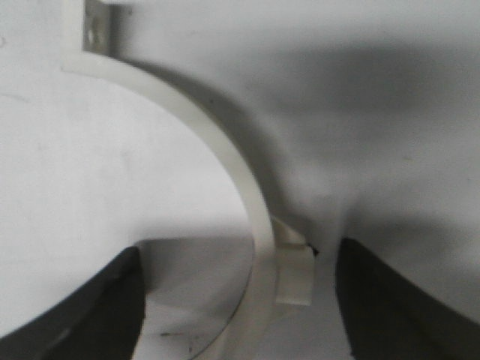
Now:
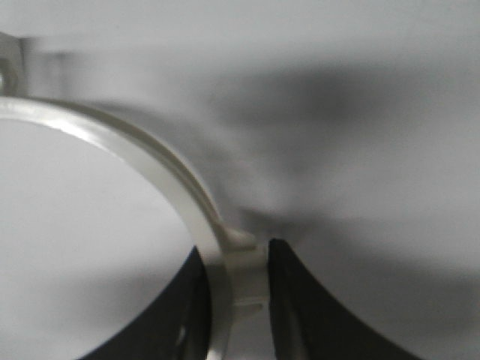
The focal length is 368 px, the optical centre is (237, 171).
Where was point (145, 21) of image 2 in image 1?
out of view
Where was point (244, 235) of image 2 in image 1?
moved
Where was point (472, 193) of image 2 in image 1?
out of view
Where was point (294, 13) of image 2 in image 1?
out of view
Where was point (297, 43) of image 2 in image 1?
out of view
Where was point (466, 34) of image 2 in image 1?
out of view
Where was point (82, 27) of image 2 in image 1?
out of view
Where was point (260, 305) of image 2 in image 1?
on the gripper
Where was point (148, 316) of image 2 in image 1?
on the gripper
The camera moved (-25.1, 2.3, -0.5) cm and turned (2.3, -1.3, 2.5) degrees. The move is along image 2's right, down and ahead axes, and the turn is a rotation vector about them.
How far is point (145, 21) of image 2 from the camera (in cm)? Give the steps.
In image 1: out of view, so can't triangulate
Depth ≈ 12.2 cm
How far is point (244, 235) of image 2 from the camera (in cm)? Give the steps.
In image 1: it moved, so can't triangulate
Depth ≈ 10.8 cm
